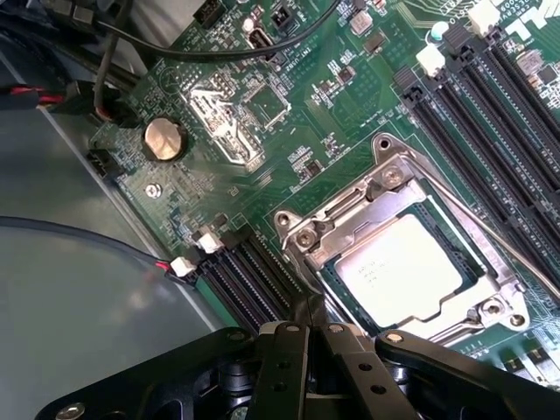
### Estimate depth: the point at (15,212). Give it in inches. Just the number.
5.2

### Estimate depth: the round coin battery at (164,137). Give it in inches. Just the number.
6.6

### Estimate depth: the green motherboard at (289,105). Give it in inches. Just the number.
6.0

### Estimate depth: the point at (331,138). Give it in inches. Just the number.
6.0

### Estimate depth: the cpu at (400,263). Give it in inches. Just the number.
5.8

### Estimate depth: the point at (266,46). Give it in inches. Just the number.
5.1

